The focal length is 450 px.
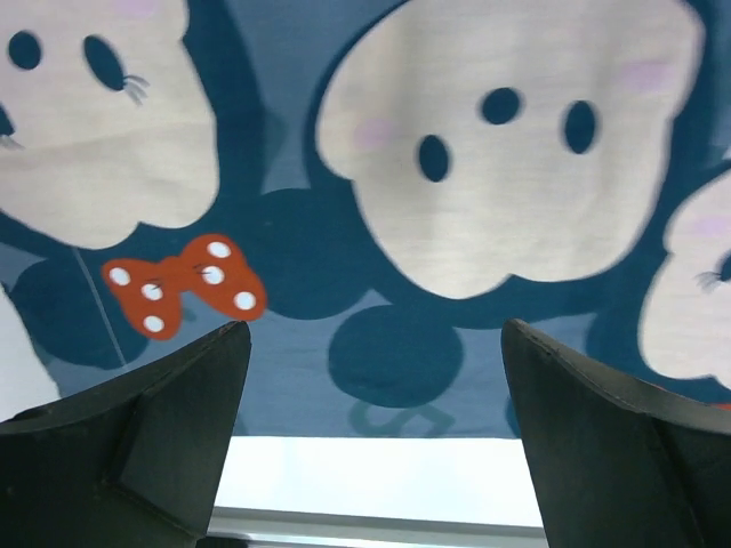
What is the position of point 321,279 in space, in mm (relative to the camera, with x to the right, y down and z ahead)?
(-24, 2, 214)

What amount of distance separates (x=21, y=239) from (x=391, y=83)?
190 millimetres

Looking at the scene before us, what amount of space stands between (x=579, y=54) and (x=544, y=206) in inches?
2.30

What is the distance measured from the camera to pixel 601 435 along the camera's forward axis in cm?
8.3

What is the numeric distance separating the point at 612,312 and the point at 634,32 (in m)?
0.122

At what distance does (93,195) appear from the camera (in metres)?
0.198

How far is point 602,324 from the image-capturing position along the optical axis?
0.218m

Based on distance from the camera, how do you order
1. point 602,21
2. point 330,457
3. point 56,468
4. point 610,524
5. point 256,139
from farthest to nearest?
point 330,457 > point 256,139 > point 602,21 > point 610,524 > point 56,468

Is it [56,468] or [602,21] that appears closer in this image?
[56,468]

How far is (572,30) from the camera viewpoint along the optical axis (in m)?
0.153

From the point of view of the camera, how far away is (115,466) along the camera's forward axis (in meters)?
0.075

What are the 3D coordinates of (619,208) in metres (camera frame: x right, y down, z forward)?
(0.105, -0.028, 0.187)

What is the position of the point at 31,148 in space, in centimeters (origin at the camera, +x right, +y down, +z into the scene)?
(-14.5, -5.3, 18.7)

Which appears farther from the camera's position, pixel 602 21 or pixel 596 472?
pixel 602 21

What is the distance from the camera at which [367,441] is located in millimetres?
275

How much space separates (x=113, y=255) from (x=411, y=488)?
0.757 feet

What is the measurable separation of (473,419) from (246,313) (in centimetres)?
14.2

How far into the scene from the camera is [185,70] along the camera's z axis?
0.550 ft

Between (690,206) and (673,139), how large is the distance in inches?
1.25

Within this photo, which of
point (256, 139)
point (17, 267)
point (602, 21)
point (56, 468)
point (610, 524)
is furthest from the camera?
point (17, 267)

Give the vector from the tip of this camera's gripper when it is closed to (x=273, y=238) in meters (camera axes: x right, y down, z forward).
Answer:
(-0.046, -0.036, 0.055)

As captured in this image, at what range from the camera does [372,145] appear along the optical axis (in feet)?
0.585

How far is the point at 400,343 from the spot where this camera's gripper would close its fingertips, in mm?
85

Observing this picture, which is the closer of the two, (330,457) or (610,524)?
(610,524)

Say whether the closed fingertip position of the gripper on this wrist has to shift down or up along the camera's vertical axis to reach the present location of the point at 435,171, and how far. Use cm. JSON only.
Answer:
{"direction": "up", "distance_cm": 6.1}

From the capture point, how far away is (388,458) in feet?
0.926

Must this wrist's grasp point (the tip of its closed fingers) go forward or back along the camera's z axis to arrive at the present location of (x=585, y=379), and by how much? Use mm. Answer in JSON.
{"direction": "back", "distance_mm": 57}
